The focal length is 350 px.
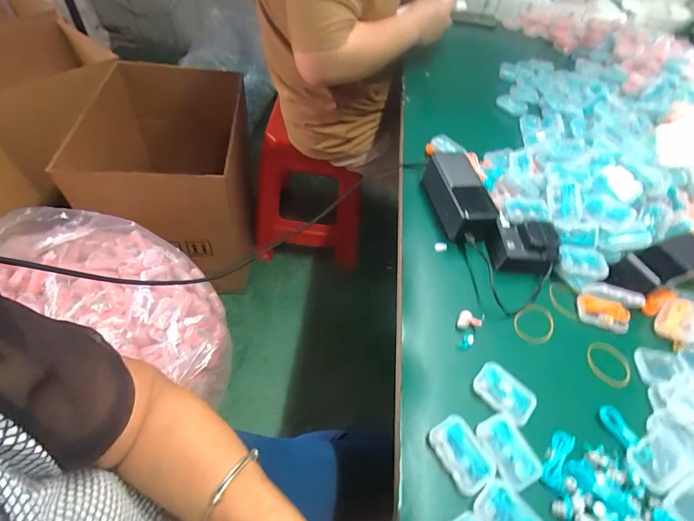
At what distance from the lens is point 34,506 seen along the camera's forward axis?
0.187m

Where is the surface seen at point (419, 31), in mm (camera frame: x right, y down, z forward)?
(139, -443, 684)

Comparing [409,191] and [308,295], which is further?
[308,295]

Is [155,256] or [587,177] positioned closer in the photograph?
[587,177]

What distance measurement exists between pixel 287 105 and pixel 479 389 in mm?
743

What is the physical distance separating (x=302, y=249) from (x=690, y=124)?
1055 mm

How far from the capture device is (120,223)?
769mm

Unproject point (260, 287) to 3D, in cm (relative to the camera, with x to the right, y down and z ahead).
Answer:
(-31.8, 10.1, 128.4)

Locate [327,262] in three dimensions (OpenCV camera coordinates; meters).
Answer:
(-0.073, 0.007, 1.273)

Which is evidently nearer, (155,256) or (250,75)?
(155,256)

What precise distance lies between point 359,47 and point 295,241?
0.703m

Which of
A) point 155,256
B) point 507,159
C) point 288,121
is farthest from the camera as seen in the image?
point 288,121

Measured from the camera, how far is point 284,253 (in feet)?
4.391

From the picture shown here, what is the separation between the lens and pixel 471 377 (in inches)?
13.88

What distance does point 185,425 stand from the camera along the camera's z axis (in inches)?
10.77

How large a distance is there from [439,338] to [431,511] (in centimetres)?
15.5

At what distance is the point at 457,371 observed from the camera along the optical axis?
1.172 ft

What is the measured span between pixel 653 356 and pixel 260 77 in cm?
174.6

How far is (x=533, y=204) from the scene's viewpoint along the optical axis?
45.8 centimetres

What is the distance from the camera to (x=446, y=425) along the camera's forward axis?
1.031ft

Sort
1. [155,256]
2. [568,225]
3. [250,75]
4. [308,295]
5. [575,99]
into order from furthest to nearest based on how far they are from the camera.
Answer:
[250,75] → [308,295] → [155,256] → [575,99] → [568,225]

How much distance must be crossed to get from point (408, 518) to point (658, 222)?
19.24 inches

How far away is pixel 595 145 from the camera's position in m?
0.532
